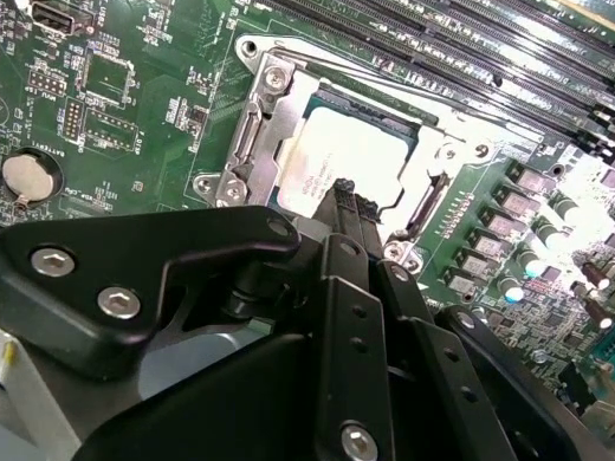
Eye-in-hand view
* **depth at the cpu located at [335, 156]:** 0.175 metres
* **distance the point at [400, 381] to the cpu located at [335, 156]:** 0.103 metres
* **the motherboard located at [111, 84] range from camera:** 0.174 metres
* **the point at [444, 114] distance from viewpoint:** 0.173 metres
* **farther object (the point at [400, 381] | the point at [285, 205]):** The point at [285, 205]
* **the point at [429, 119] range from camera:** 0.174 metres
